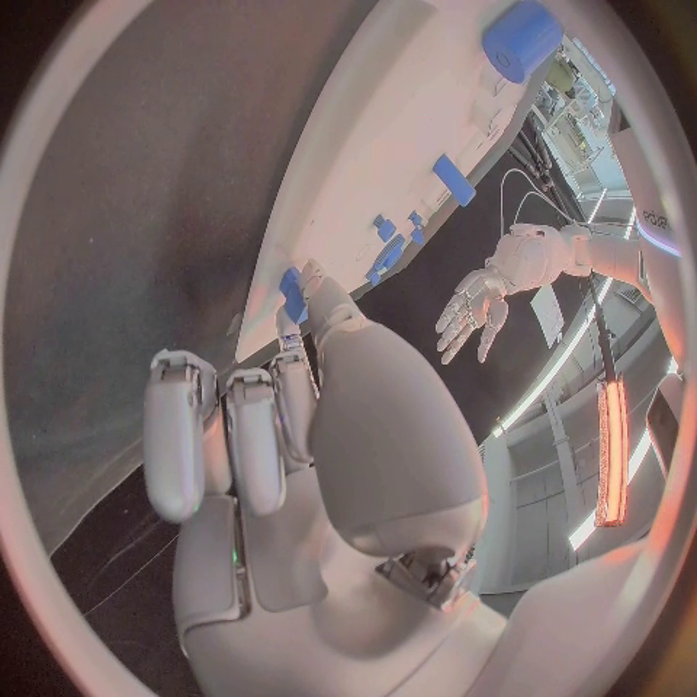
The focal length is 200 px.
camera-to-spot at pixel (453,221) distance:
27.2 inches
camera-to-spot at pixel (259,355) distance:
9.0 inches
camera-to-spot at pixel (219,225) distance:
2.5 inches
